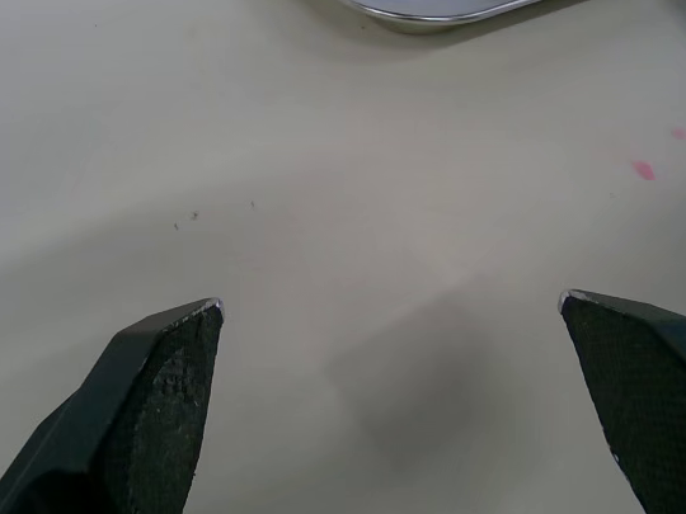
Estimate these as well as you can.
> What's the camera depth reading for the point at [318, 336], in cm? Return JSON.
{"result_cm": 13.4}
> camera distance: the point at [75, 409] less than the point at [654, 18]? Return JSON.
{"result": true}
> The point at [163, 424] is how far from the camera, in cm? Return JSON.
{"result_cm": 7.0}
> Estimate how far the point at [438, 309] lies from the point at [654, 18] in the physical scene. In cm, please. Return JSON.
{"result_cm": 20.4}
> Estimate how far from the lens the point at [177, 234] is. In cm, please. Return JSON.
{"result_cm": 14.8}
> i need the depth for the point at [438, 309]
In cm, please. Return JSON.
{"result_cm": 14.1}
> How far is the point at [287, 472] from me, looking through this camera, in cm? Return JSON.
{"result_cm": 11.1}
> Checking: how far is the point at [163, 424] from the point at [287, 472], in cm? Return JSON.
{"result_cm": 4.9}
